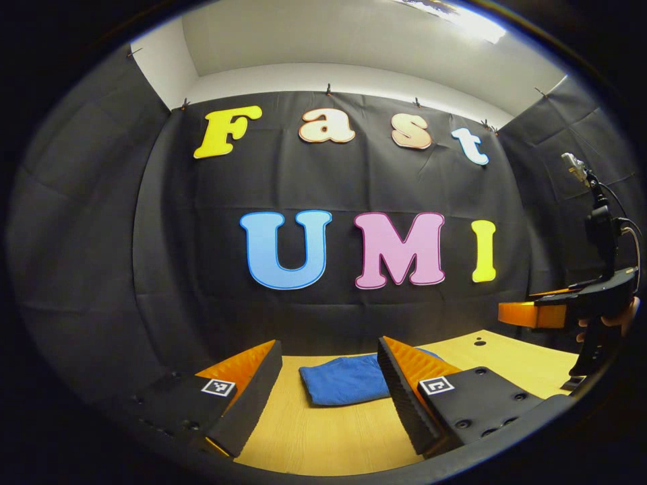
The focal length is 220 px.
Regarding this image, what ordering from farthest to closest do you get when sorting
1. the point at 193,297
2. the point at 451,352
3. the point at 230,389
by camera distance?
the point at 193,297
the point at 451,352
the point at 230,389

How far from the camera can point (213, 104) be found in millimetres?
769

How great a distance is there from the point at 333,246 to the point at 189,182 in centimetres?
67.6

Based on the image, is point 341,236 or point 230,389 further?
point 341,236

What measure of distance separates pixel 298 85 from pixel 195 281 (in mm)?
1125

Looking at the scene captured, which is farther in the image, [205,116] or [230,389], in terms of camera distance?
[205,116]

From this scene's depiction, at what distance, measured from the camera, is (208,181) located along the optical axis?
75.6 cm

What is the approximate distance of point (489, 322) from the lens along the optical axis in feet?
2.280

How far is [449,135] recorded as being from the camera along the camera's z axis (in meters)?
0.723

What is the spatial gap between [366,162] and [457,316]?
30.60 inches

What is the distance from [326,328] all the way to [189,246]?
0.648m

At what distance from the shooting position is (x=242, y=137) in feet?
2.480

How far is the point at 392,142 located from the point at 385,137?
0.039m

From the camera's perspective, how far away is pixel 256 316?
739 mm

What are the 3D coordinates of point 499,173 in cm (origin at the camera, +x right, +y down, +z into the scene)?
(81.4, -37.2, 70.5)

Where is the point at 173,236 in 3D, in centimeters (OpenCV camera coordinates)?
(-63.7, -3.4, 75.7)

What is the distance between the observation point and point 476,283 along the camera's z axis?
0.702m

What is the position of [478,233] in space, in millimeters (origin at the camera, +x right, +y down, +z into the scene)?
(621, -45, 705)

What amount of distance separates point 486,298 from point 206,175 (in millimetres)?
1316

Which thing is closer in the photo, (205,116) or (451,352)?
(451,352)

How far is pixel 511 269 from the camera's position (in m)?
0.692

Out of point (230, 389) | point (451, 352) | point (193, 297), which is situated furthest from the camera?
point (193, 297)

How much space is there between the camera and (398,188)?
0.726 meters
